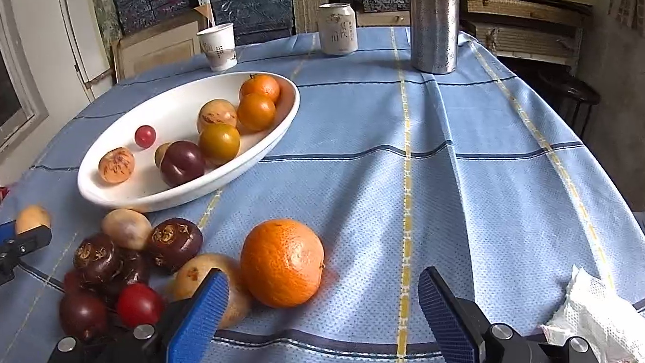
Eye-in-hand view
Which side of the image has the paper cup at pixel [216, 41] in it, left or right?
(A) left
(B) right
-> A
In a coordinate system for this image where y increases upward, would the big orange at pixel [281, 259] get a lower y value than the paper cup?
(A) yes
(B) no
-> A
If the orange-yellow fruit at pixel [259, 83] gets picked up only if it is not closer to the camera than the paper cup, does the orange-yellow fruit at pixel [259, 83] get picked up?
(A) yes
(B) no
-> B
